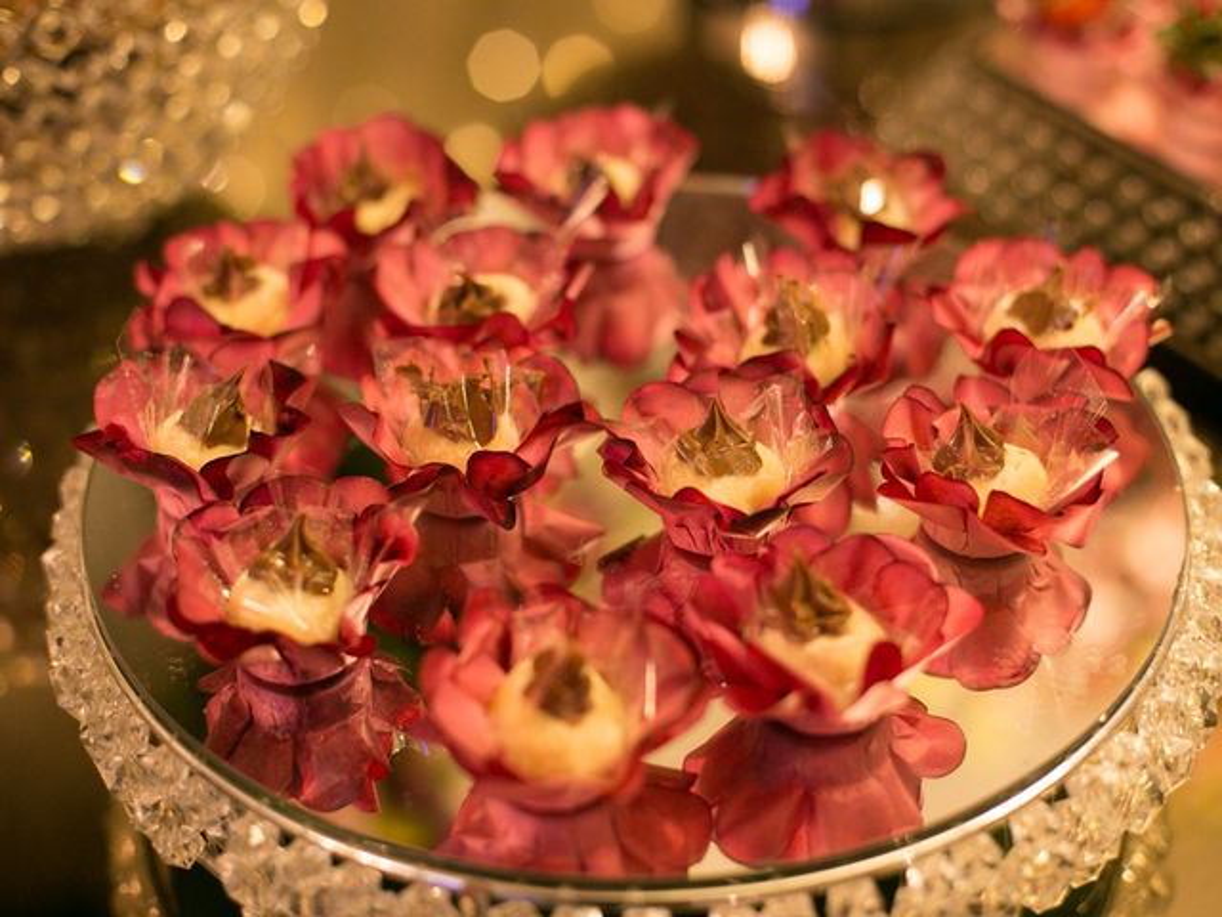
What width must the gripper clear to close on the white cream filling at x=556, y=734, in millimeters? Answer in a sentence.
The estimated width of the white cream filling at x=556, y=734 is 28 mm.

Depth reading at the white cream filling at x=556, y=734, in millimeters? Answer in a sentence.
From the look of it, the white cream filling at x=556, y=734 is 422 mm from the camera.

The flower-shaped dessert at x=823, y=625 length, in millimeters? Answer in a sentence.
The longest side of the flower-shaped dessert at x=823, y=625 is approximately 58 mm.

